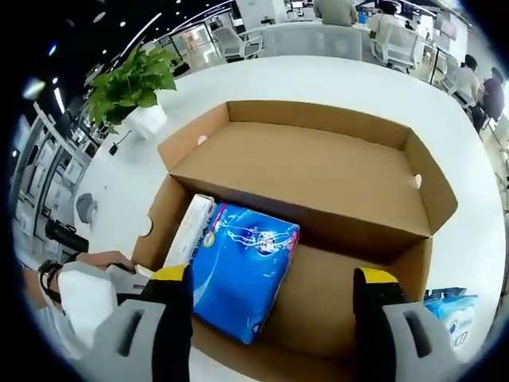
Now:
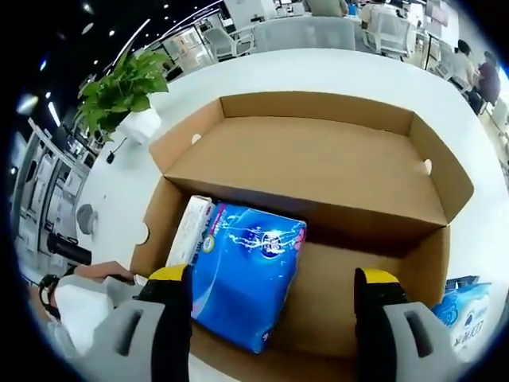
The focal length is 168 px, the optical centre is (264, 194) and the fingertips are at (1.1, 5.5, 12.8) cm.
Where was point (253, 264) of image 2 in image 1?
[249, 261]
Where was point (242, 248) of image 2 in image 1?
[239, 245]
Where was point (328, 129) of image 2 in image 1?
[326, 141]
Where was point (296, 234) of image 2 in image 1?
[289, 235]
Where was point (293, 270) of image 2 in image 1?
[284, 269]
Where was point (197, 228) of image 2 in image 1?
[199, 224]
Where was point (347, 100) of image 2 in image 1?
[348, 114]
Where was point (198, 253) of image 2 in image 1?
[198, 248]
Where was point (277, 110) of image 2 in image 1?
[281, 118]
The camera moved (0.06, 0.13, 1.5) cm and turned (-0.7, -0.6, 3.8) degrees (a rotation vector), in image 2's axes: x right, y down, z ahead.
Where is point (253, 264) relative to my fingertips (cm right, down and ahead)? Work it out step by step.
Same point in image 1: (249, 261)
Lens distortion: small
Corrected for the turn = (249, 261) rotated by (0.7, 0.6, -3.8) degrees = (255, 259)
Parallax in y = 259 - 264 = -5 px, too small to triangulate
Depth by eye ≈ 13.5 cm
Right of the camera ≈ -0.9 cm
Down from the camera ≈ 6.0 cm
Offset = (right, down, depth) - fingertips = (-0.9, 6.0, 13.5) - (1.1, 5.5, 12.8) = (-2.0, 0.5, 0.7) cm
Between the fingers? maybe
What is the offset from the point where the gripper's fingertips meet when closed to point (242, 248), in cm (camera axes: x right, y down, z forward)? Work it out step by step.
Same point in image 1: (239, 245)
Lens distortion: small
Corrected for the turn = (239, 245) rotated by (0.7, 0.6, -3.8) degrees = (244, 244)
Parallax in y = 244 - 248 = -4 px, too small to triangulate
Depth by eye ≈ 14.3 cm
Right of the camera ≈ -2.0 cm
Down from the camera ≈ 4.8 cm
Offset = (right, down, depth) - fingertips = (-2.0, 4.8, 14.3) - (1.1, 5.5, 12.8) = (-3.1, -0.7, 1.5) cm
Between the fingers? no
